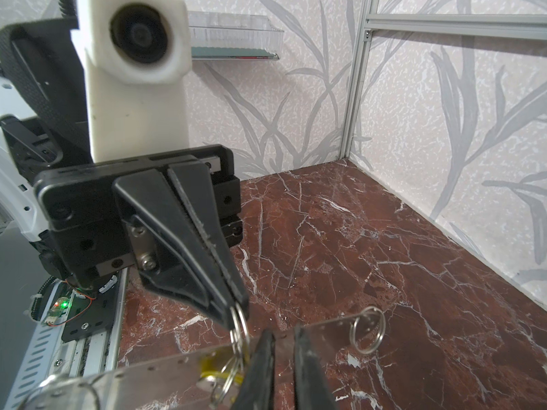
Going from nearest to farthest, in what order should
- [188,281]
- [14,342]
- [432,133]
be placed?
[188,281] < [14,342] < [432,133]

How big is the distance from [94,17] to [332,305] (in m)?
0.444

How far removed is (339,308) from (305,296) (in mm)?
65

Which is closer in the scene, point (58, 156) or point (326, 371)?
point (58, 156)

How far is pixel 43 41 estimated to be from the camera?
0.139 meters

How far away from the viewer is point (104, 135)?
0.123 meters

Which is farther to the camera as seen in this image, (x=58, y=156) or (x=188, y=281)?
(x=58, y=156)

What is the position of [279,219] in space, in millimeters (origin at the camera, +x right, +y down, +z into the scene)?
(16, 35, 602)

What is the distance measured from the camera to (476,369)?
1.100ft

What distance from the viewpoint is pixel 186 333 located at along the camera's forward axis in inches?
15.35

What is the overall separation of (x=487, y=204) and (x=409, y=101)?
304 millimetres

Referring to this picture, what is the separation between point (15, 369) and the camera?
1.166 ft

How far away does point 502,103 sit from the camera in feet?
1.422

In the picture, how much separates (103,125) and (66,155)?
11.7cm

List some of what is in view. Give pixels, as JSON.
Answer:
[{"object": "yellow tag", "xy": [214, 369]}]

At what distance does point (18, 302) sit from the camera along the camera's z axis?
0.438 m

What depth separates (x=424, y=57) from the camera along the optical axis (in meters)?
0.553

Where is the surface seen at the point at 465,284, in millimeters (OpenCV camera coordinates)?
(383, 147, 445)
